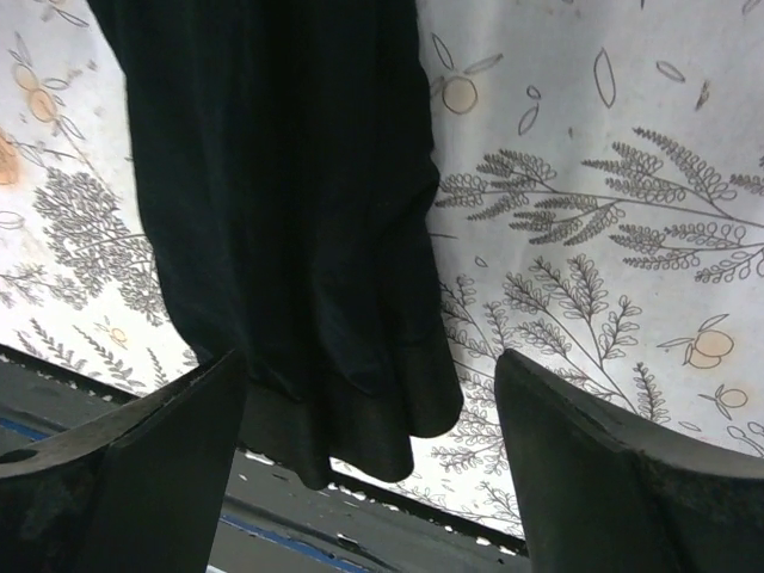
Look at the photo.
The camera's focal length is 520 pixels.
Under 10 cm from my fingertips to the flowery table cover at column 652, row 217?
yes
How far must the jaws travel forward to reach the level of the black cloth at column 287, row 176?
Roughly 3 cm ahead of the tips.
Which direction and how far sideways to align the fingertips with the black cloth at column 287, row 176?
Estimate: 2 cm left.
